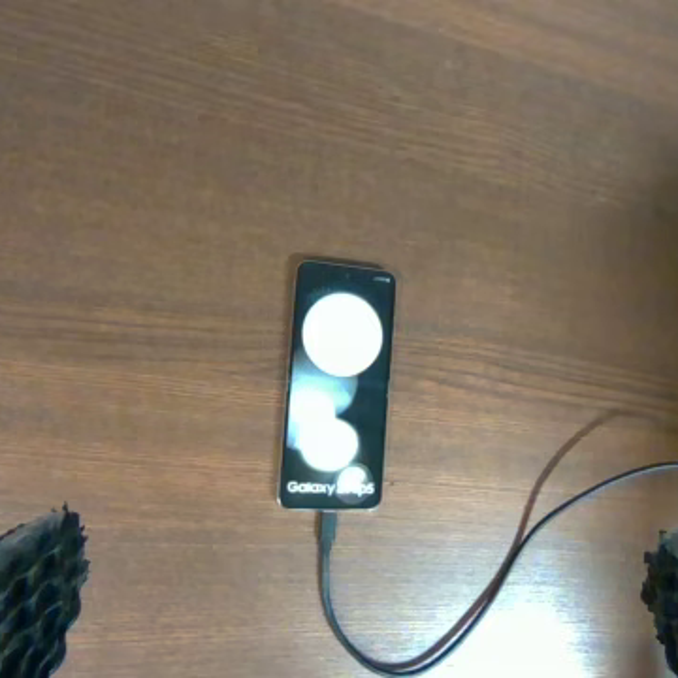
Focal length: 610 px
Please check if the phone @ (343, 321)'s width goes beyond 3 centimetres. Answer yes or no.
yes
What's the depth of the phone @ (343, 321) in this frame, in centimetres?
41.9
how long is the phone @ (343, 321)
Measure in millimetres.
166
